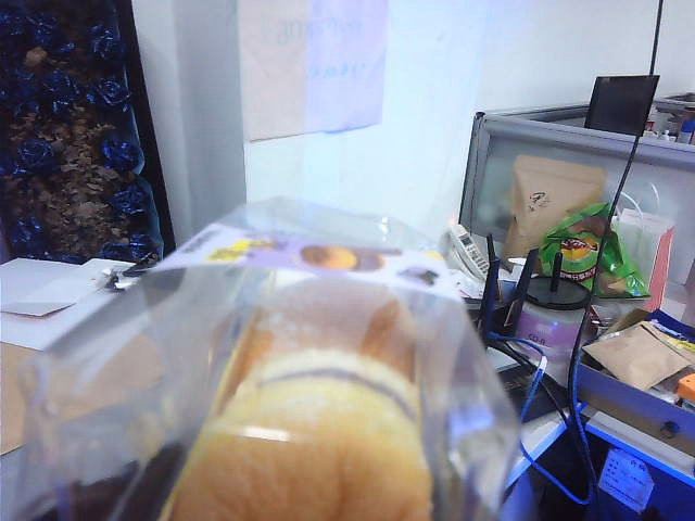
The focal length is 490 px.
In camera coordinates, the spot at pixel (642, 310) has a depth of 1.00 m.
The estimated distance from the spot at pixel (642, 310) to the spot at pixel (13, 304) is 1.05 m.
Measured from the camera, the spot at pixel (41, 244) is 0.64 m away.
Between the spot at pixel (169, 75) and the spot at pixel (85, 169), the one lying at greater depth is the spot at pixel (169, 75).
The straight-line distance between the spot at pixel (41, 244) and the spot at pixel (85, 169) is 0.12 m.
When the spot at pixel (90, 51) and the spot at pixel (674, 315) are compared by distance to the camera, the closer is the spot at pixel (90, 51).
